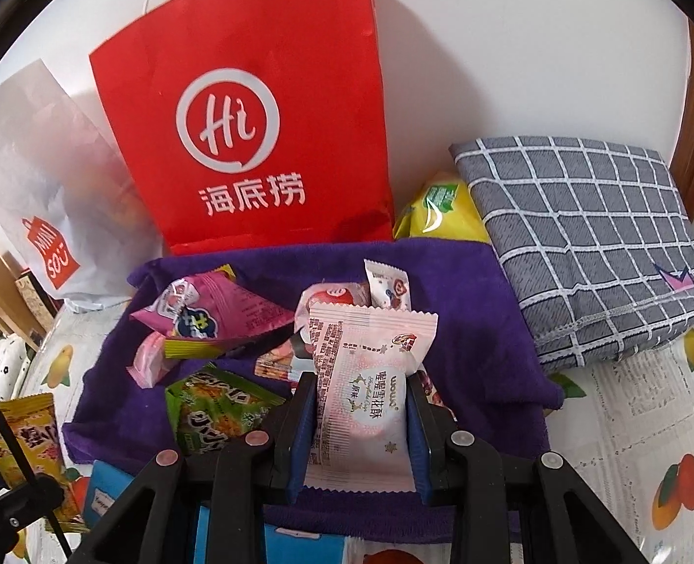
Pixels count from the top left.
Input: the camera and point <133, 330> less than 51 cm apart? (yes/no)
Output: yes
Input: Distance of point <307, 419> from the lens? I need it in centimeters.
Output: 8.8
Input: depth of point <159, 193>
I need it in centimeters.
Output: 22.9
Input: Point <552, 455> or point <478, 198>: which one is farther away from the camera?
Output: point <478, 198>
Input: Distance, point <110, 366> to point <159, 193>? I need it in centimeters.
Output: 16.0
Input: Kindly provide the distance between point <478, 198> and point <307, 419>. I need it in centimeters.
Output: 22.7
Input: Kindly provide the distance between point <552, 455> and point <133, 330>. I need it in centimeters.
Output: 31.0
Input: Range to point <110, 366>? I need it in centimeters.
Output: 19.6
